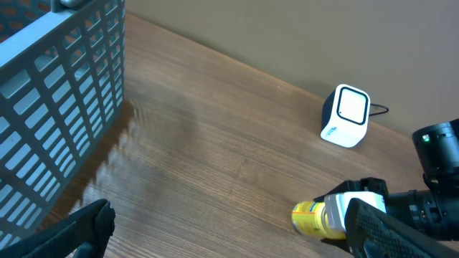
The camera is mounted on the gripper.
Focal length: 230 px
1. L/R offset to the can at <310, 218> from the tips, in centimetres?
12.6 cm to the right
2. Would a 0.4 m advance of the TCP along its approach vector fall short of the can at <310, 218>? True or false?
false
